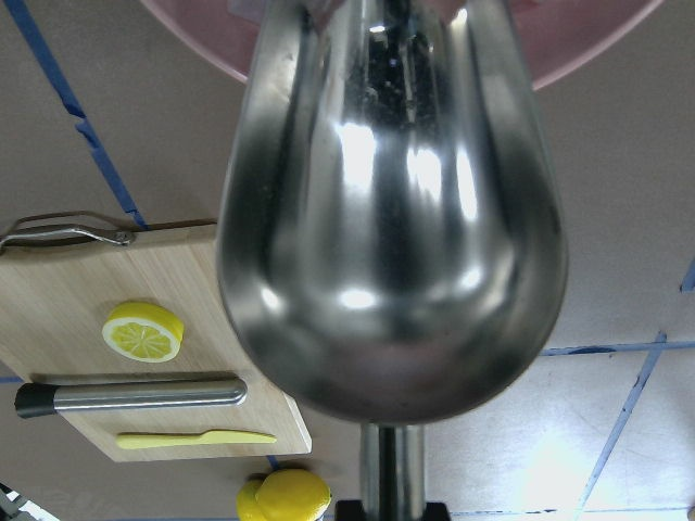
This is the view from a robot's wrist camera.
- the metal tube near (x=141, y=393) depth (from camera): 452 mm
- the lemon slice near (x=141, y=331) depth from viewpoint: 389 mm
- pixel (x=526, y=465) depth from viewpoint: 611 mm
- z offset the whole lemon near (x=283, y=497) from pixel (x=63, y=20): 345 mm
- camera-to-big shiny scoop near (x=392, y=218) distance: 134 mm
